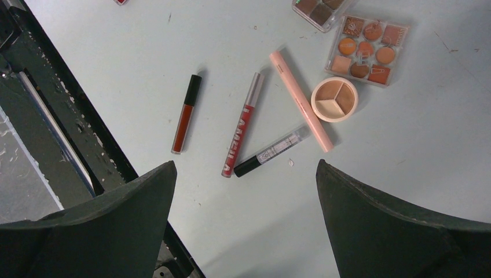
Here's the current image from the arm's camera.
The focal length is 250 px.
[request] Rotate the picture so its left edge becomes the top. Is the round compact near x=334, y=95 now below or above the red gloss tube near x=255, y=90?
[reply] below
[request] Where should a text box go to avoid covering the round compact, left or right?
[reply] left
